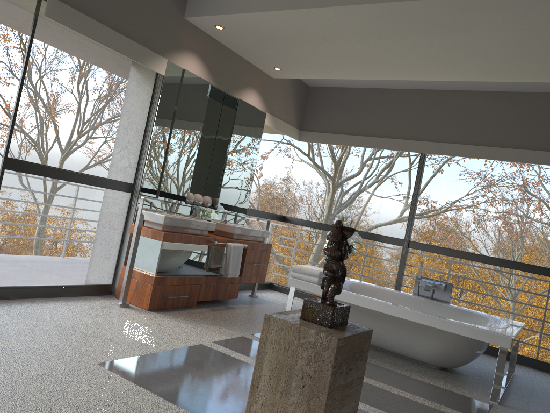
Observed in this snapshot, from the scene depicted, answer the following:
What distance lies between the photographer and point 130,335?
3.43 m

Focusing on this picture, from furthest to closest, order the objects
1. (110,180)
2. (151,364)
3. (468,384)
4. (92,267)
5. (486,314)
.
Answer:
(92,267), (486,314), (110,180), (468,384), (151,364)

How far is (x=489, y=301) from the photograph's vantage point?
50.9 m

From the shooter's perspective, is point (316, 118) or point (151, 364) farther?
point (316, 118)

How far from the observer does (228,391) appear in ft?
9.02

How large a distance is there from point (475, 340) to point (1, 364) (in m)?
3.45

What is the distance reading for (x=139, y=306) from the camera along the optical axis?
4.29 metres

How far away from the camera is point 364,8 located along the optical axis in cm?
375

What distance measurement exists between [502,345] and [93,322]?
306 centimetres

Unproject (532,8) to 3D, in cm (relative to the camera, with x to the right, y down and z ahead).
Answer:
(176, -132, 327)

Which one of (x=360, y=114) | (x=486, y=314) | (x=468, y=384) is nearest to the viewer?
(x=468, y=384)

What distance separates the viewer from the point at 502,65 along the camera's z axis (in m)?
4.30

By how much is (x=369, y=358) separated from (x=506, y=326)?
1.22 metres

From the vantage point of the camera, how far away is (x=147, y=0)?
4.30 metres

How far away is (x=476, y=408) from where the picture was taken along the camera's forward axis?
3.35 metres

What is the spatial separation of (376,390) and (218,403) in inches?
50.2

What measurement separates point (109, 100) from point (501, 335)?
21812mm

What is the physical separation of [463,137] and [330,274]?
465 cm

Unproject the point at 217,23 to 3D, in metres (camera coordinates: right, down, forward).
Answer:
(-0.57, -1.75, 4.67)

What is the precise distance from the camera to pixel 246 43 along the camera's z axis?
16.6 ft

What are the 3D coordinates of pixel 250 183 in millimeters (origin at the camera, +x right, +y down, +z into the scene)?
(-310, -236, 6038)

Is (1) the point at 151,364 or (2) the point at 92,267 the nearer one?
(1) the point at 151,364

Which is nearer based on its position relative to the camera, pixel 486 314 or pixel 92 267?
pixel 486 314
